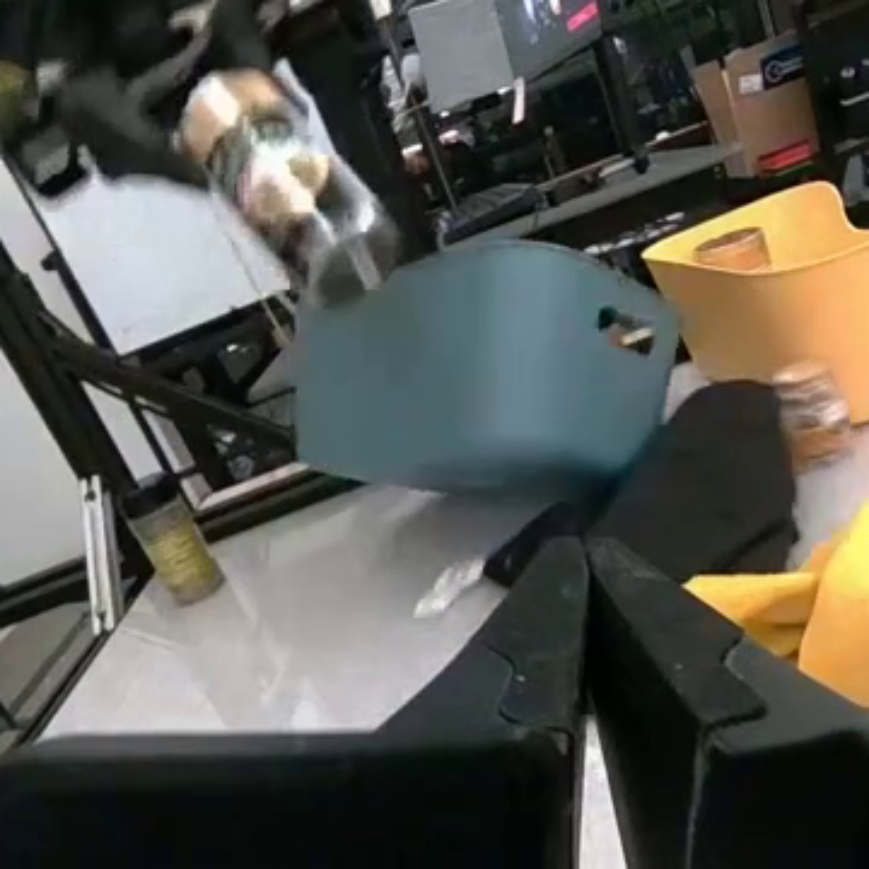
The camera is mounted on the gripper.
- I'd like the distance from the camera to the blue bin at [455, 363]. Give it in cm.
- 41.2 centimeters.
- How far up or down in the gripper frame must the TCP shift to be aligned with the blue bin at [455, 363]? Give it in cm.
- 5.3 centimeters down.
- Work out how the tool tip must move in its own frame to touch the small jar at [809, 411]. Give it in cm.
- 16.9 centimeters to the right, then 10.1 centimeters down, then 36.4 centimeters forward.
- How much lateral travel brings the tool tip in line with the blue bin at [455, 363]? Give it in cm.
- 4.4 centimeters to the left.
